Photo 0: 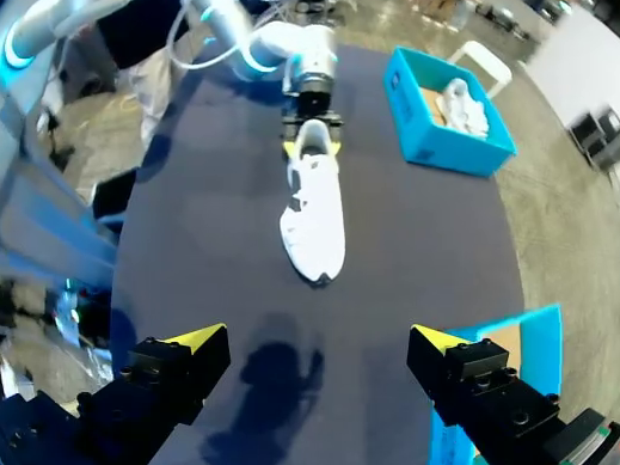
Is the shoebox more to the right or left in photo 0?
right
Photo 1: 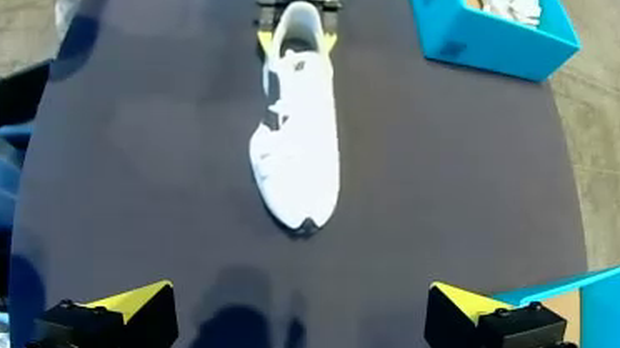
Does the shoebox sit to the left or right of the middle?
right
